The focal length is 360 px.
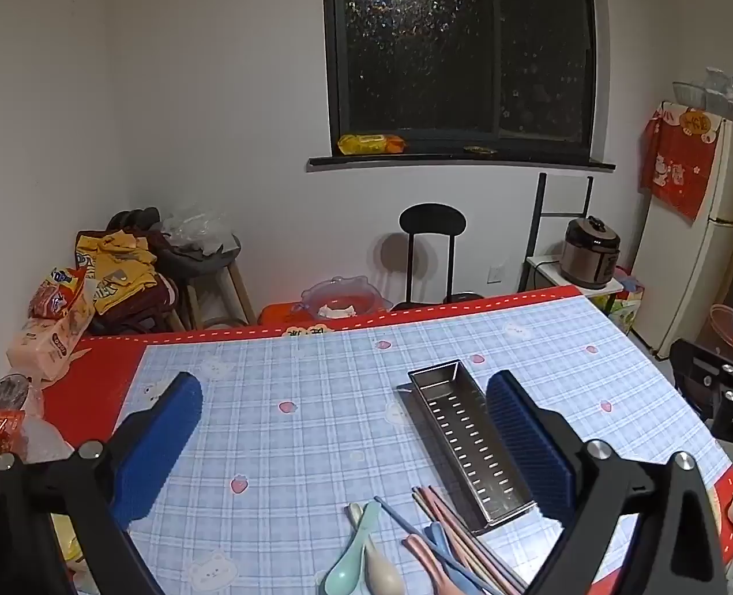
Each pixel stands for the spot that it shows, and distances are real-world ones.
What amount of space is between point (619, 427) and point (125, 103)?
66.66 inches

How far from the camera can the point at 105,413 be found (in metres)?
0.49

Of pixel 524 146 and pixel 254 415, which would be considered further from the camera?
pixel 524 146

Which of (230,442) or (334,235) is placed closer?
(230,442)

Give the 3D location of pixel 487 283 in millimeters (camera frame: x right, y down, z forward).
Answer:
(612, -64, 1722)

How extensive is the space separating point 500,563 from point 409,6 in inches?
65.20

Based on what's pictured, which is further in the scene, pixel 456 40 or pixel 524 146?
pixel 524 146

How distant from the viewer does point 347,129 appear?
129.5cm

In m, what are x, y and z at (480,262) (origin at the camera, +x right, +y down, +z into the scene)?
(0.550, -0.163, 1.641)

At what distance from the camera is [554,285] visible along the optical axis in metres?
1.47

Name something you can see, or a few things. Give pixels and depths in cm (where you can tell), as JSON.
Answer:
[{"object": "beige soup spoon", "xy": [384, 574], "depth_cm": 31.7}, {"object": "mint-green soup spoon", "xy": [352, 560], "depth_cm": 34.0}, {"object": "light-blue soup spoon", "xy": [467, 586]}]

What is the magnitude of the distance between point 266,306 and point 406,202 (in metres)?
0.75

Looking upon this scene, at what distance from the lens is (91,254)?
0.82m

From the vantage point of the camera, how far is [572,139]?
1.52 m

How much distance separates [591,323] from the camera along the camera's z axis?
2.322 feet

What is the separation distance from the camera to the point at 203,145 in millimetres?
1117

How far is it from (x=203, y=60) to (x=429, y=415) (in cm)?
128.9

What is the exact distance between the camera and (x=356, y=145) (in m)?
1.24
